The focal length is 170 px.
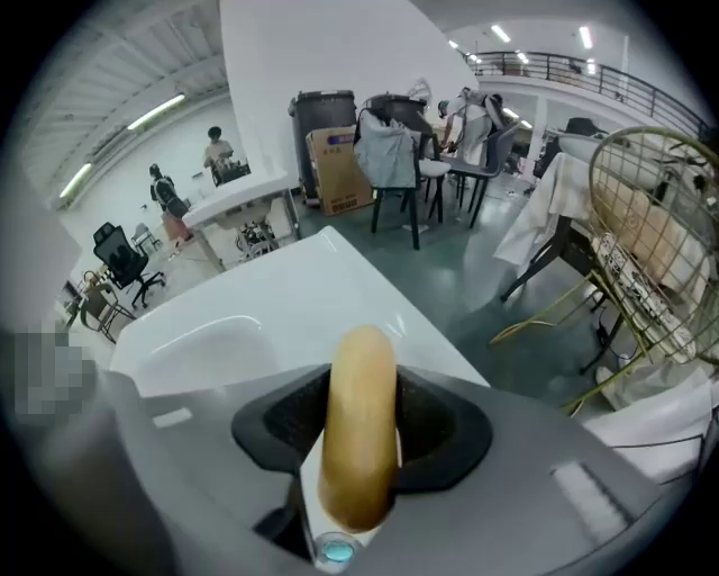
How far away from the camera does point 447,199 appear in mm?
1543

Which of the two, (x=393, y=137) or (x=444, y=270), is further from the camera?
(x=444, y=270)

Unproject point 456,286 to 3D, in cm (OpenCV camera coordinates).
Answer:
(45.3, 1.3, 76.9)

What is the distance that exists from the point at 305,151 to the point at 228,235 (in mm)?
1445

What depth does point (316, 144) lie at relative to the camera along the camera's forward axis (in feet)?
3.27

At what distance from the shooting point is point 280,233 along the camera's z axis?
4.533 ft

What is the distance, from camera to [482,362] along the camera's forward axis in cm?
51.4

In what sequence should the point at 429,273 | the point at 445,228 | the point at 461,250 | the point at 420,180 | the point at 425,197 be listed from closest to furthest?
the point at 420,180 < the point at 429,273 < the point at 461,250 < the point at 445,228 < the point at 425,197

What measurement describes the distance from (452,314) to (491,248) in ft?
2.19

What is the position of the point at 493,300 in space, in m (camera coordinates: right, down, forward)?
(0.616, 0.082, 0.688)

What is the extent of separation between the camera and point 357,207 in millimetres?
1477

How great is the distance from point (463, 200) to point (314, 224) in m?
1.51

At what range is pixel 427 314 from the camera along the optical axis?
685mm

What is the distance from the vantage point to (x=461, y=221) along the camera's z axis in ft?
4.00

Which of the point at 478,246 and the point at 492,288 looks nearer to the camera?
the point at 492,288

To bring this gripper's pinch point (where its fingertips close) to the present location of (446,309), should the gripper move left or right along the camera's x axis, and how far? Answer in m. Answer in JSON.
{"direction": "right", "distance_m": 0.364}

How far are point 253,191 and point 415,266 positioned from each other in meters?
0.83

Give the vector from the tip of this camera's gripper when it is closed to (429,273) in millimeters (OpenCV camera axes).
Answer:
(346, -103, 733)

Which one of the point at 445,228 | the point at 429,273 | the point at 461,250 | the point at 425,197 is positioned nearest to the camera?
the point at 429,273

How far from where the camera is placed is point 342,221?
4.323 ft

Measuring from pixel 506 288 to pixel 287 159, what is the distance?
7.761ft

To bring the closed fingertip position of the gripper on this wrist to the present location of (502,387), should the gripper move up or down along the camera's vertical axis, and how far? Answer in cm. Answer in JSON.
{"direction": "down", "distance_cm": 31.1}

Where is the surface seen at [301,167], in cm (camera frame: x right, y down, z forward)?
(-56.3, -105.2, 130.4)

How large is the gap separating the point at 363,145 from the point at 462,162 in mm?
903

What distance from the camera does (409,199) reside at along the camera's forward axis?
79.6 cm

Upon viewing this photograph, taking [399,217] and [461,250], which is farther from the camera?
[399,217]

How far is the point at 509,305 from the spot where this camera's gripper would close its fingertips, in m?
0.89
